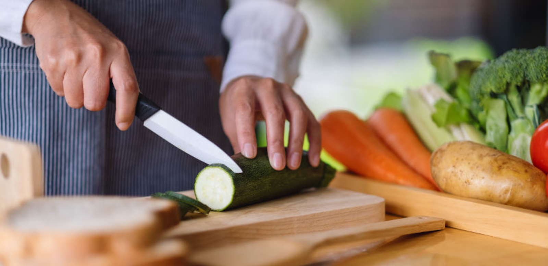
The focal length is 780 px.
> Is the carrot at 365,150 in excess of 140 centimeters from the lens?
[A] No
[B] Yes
A
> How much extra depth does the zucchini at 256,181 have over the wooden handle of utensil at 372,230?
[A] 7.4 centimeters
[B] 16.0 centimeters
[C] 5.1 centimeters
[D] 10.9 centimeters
D
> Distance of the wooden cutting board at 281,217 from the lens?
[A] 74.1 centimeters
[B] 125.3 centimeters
A
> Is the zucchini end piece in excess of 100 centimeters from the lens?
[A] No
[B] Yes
A
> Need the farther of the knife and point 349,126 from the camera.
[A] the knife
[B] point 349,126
B
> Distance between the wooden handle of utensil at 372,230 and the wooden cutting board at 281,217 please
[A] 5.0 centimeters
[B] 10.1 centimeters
B
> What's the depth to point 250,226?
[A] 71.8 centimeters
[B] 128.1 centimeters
A
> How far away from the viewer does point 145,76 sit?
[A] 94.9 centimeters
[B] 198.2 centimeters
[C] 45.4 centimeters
A
